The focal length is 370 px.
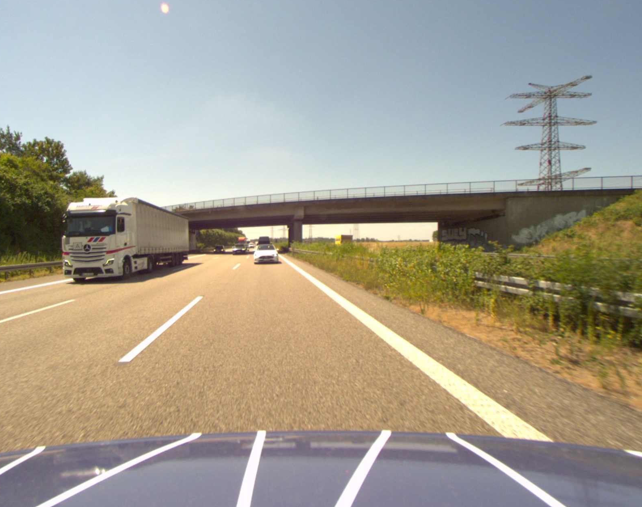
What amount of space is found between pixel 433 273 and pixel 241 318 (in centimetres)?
518

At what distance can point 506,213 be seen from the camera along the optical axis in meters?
44.1

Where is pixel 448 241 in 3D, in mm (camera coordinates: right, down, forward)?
(17144, -1782, 55441)

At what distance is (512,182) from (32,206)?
148 ft

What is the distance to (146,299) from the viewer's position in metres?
10.7

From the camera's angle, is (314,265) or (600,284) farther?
(314,265)

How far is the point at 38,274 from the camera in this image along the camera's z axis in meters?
20.4

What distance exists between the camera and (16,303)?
32.7 feet

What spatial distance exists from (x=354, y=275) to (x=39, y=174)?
34945 millimetres

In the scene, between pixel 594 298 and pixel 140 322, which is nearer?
pixel 594 298

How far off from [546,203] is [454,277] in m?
38.8

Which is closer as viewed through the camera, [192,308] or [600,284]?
[600,284]

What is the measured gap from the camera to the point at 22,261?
69.6 feet

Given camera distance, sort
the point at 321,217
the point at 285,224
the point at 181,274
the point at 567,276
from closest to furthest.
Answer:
the point at 567,276 < the point at 181,274 < the point at 321,217 < the point at 285,224

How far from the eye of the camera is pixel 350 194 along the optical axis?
155 feet

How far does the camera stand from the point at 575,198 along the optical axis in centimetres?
4150

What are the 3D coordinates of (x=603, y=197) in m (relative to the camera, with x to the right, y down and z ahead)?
(26.93, -5.48, 41.12)

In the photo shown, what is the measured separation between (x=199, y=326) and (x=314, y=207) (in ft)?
145

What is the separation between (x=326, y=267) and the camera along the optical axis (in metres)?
19.5

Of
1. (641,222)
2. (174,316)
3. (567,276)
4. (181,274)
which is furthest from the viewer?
(641,222)

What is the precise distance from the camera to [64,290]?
13023mm

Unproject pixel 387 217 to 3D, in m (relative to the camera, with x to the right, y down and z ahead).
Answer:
(8.85, -5.14, 54.84)

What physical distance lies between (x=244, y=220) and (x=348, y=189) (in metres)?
22.6
